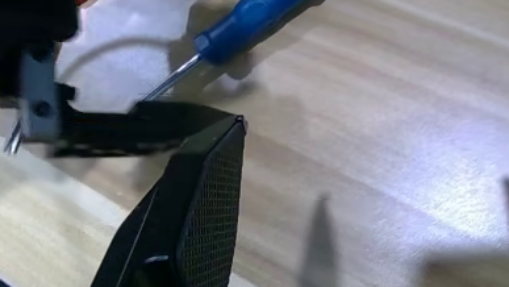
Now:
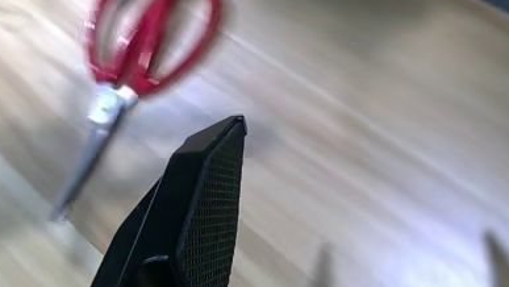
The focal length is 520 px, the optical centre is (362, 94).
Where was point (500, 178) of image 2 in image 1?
[494, 15]
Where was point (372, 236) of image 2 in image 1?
[364, 102]
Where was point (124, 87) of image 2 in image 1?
out of view
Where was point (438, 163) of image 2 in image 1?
[423, 12]
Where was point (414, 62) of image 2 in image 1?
out of view
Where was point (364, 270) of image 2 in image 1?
[361, 139]
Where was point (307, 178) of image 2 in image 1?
[281, 55]
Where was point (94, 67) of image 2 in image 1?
out of view
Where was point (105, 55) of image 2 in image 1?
out of view
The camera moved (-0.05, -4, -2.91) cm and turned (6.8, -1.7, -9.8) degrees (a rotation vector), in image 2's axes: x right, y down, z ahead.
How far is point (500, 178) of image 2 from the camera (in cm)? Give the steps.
Same point in image 1: (494, 15)
Lens distortion: small
Corrected for the turn = (494, 15) rotated by (-6.8, 1.7, 9.8) degrees = (516, 101)
Parallax in y = 101 − 178 = -77 px
Pixels from centre = 101 − 94 = 7 px
Depth = (focal length × move down − pixels from centre × move ahead) / parallax = (520 × (-4) − 7 × (-2.91)) / (-77) = (-2080 − (-20.37)) / (-77) = -2059.63 / (-77) = 26.7 cm
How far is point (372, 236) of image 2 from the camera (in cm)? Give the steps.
Same point in image 1: (364, 102)
Lens distortion: small
Corrected for the turn = (364, 102) rotated by (-6.8, 1.7, 9.8) degrees = (373, 165)
Parallax in y = 165 − 236 = -71 px
Pixels from centre = 165 − 94 = 71 px
Depth = (focal length × move down − pixels from centre × move ahead) / parallax = (520 × (-4) − 71 × (-2.91)) / (-71) = (-2080 − (-206.61)) / (-71) = -1873.39 / (-71) = 26.4 cm
